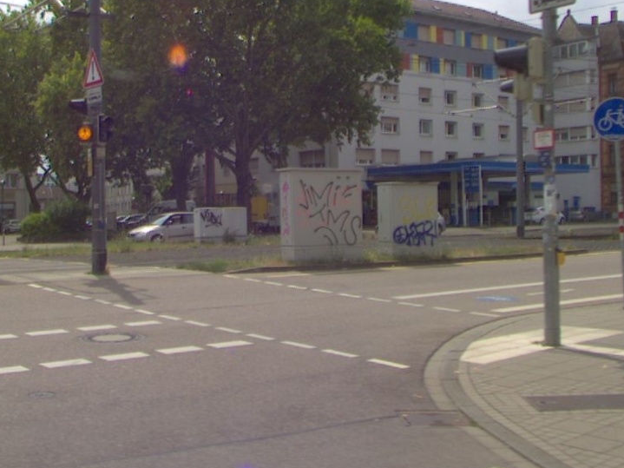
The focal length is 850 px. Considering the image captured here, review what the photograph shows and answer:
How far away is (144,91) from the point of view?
4842 centimetres

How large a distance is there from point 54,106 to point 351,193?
35.0 m

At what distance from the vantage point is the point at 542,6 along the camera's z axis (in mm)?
9725

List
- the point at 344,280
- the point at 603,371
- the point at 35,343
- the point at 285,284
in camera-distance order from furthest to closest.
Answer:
1. the point at 344,280
2. the point at 285,284
3. the point at 35,343
4. the point at 603,371

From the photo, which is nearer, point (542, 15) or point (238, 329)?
point (542, 15)

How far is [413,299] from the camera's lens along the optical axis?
47.2ft

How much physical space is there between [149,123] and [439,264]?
2873 centimetres

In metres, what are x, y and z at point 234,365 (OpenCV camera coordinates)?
(-0.77, 1.24, 8.39)

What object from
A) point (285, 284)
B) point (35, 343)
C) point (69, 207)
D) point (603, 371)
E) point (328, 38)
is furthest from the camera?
point (328, 38)

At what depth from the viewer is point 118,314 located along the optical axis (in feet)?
38.6

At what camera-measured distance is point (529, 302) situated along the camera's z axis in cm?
1417

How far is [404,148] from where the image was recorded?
78.4 meters

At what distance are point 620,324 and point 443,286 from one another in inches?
205

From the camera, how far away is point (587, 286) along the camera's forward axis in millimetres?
16848

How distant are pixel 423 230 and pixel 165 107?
95.7 feet

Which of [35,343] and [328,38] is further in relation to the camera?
[328,38]

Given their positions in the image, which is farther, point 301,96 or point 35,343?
point 301,96

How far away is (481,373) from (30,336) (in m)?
5.17

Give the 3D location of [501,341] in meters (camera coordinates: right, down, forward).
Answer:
(2.10, 1.16, 10.02)

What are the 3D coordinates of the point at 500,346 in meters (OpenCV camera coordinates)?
(2.01, 1.17, 9.66)

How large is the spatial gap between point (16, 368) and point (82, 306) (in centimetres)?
478

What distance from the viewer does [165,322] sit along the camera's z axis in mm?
11328

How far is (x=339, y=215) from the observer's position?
20057mm
